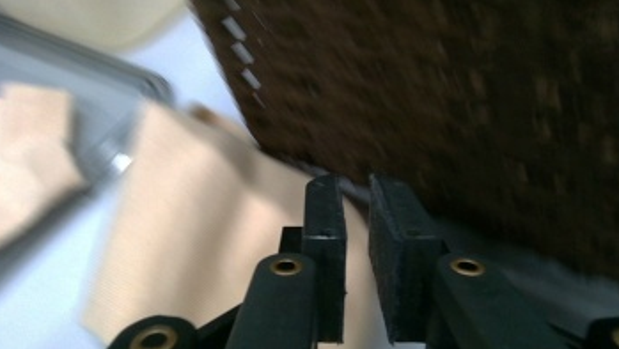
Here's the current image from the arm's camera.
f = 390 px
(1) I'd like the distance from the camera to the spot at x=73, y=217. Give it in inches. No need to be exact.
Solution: Estimated at 7 inches.
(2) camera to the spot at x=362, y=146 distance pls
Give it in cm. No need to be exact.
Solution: That's 14 centimeters.
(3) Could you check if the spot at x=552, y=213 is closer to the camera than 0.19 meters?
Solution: yes
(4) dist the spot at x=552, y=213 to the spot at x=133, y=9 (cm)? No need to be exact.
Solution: roughly 24 centimeters
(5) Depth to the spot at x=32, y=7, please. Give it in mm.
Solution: The camera is 246 millimeters from the spot at x=32, y=7.
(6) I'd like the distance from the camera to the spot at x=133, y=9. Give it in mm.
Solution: 228 millimeters from the camera.
